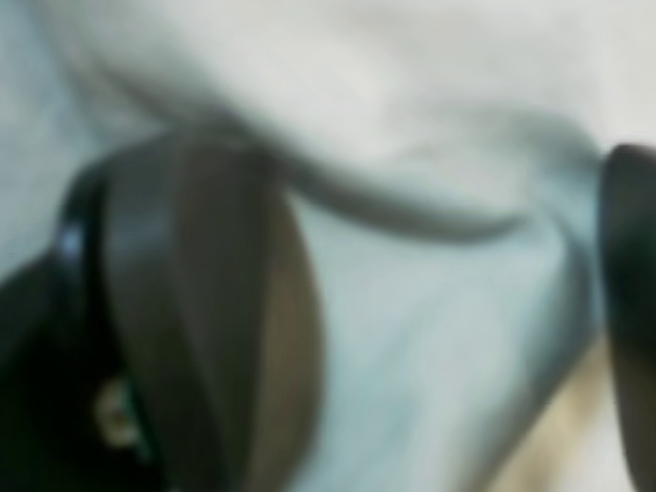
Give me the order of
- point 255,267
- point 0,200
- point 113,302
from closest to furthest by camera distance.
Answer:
point 113,302, point 255,267, point 0,200

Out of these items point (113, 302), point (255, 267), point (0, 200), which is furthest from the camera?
point (0, 200)

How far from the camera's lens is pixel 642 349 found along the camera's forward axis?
9.1 cm

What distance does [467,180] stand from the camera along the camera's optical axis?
4.38 inches

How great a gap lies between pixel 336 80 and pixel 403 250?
24 mm

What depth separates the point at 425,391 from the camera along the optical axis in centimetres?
11.3

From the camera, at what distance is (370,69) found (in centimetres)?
11.2

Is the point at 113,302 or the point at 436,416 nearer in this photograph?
the point at 113,302

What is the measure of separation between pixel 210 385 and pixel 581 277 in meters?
0.051

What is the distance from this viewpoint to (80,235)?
0.282 feet

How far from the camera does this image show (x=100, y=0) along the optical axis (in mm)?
125

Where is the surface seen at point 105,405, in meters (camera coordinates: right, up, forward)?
(-0.022, -0.016, 0.089)

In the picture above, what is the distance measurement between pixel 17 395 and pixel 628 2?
86 millimetres

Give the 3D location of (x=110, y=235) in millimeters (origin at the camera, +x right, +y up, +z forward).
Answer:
(-20, 1, 84)

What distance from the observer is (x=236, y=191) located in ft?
0.342

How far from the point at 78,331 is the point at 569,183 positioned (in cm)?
6.3

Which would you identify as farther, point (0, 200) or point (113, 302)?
point (0, 200)

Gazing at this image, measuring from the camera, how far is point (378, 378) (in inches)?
4.57

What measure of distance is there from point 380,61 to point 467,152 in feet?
0.054

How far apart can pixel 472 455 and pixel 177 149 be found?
5.6cm

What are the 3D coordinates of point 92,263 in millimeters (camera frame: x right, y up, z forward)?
(-22, -2, 85)

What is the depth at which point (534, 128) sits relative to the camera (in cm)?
10.8
